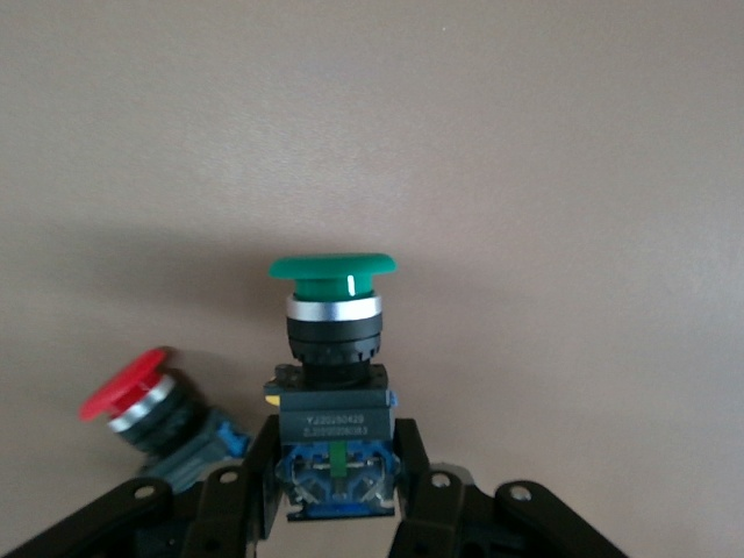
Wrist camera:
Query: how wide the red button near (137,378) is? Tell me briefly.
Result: Edge to edge, the red button near (137,378) spans 1.4 centimeters.
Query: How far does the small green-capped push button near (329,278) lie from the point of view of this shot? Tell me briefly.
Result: The range from the camera to the small green-capped push button near (329,278) is 13.4 centimeters.
